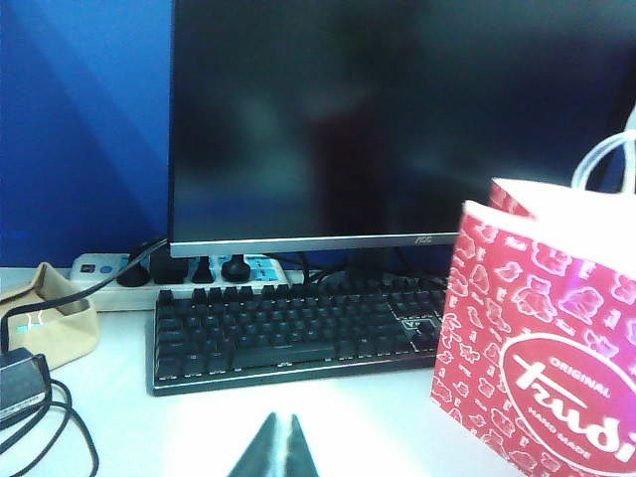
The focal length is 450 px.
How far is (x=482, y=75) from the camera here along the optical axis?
0.504m

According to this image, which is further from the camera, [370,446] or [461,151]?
[461,151]

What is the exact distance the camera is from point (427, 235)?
57.6 centimetres

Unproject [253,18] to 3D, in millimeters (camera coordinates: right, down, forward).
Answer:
(-62, -188, 385)

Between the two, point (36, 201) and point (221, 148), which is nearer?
point (221, 148)

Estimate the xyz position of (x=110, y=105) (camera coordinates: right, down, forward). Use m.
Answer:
(-0.267, -0.166, 0.562)

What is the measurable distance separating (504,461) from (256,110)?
41.9 cm

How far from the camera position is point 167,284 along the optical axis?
1.899 feet

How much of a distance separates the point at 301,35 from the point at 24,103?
0.360m

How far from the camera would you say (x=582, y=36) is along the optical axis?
53.9cm

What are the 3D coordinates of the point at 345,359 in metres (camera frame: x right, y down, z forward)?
(0.021, 0.136, 0.513)

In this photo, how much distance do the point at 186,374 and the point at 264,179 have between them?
211 mm

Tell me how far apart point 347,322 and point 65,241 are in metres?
0.403

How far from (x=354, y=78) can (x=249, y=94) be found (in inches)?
4.16

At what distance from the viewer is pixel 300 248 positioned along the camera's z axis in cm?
50.7

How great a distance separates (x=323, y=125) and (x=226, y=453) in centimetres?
32.3

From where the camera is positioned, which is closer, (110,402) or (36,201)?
(110,402)

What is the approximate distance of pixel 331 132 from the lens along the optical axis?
0.461m

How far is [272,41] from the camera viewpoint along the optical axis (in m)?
0.399

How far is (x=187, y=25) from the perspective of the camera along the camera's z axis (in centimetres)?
36.9

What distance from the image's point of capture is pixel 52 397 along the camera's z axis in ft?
1.414
